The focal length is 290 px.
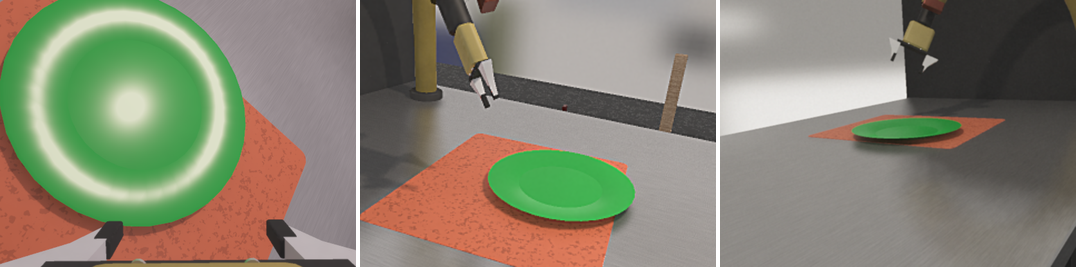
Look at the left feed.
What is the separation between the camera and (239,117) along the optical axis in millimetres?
344

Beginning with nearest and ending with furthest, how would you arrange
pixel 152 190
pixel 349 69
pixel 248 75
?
1. pixel 152 190
2. pixel 248 75
3. pixel 349 69

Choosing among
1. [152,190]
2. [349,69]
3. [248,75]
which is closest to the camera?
[152,190]

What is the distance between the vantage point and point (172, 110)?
321 mm

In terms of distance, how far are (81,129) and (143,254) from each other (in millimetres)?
130

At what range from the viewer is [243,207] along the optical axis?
33.0cm

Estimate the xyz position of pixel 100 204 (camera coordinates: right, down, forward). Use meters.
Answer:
(-0.068, 0.062, 0.255)

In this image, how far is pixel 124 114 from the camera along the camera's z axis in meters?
0.297

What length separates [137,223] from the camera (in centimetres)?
26.3

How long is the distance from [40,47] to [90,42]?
49 mm

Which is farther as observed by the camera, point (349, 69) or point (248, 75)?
point (349, 69)

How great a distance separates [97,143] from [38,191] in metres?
0.064

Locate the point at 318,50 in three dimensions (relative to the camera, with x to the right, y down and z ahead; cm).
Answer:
(22.7, -13.3, 46.9)

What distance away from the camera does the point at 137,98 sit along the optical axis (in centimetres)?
30.8

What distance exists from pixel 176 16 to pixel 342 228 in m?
0.349

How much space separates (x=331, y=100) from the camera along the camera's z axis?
1.474 ft

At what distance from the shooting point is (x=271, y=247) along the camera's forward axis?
33.2cm

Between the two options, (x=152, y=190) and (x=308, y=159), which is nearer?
(x=152, y=190)

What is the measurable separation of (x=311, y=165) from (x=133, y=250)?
0.265m

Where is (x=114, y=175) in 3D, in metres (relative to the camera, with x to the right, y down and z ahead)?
(-0.059, 0.039, 0.273)

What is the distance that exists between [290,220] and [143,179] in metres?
0.195

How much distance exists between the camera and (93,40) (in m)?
0.303
